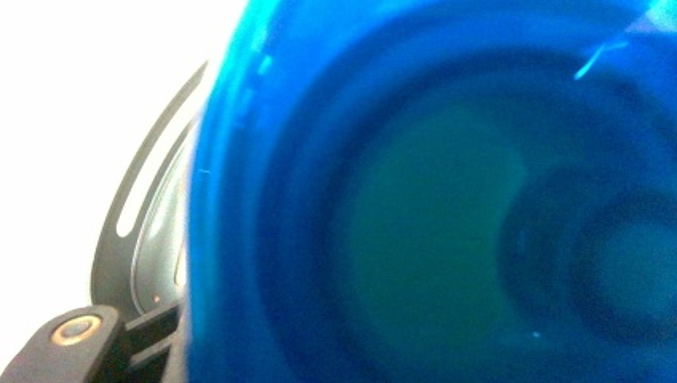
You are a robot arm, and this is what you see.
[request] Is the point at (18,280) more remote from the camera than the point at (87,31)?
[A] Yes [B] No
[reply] B
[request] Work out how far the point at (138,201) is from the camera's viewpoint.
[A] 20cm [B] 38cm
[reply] A
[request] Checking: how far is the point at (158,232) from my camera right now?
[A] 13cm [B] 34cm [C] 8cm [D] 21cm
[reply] D
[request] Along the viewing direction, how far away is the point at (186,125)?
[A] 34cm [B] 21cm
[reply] B
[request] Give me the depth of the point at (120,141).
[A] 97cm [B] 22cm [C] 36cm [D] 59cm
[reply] B
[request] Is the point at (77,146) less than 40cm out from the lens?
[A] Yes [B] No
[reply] A
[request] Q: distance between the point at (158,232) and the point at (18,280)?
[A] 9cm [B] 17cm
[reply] A
